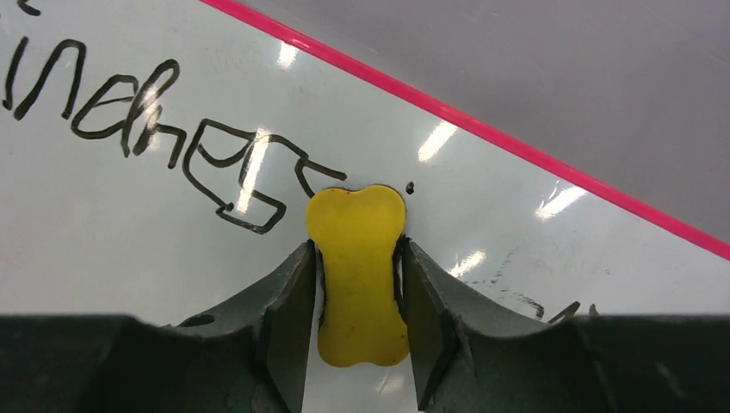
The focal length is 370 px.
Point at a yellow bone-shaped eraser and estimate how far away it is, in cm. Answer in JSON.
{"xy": [358, 215], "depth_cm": 13.7}
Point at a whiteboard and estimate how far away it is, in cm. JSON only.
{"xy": [129, 257], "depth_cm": 16.1}
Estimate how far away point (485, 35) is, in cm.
36.5
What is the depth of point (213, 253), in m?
0.158
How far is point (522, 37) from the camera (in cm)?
35.0
